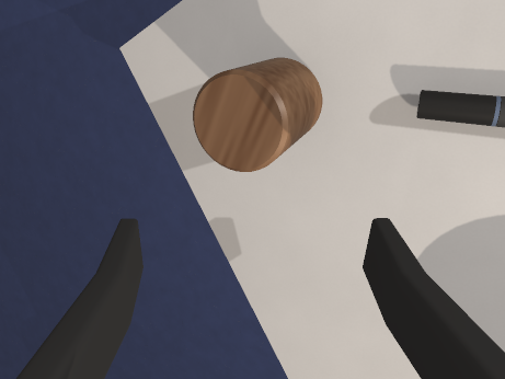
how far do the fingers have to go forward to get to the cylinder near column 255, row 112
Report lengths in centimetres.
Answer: 2.0 cm
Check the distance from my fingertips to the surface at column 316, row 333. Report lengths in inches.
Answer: 3.9 in
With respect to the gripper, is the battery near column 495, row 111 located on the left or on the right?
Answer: right
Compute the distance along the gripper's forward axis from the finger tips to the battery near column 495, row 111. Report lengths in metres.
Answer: 0.022 m
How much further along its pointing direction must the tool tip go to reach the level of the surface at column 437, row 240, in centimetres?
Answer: 2.4 cm
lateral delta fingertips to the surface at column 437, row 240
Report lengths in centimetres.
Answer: 7.7 cm to the right
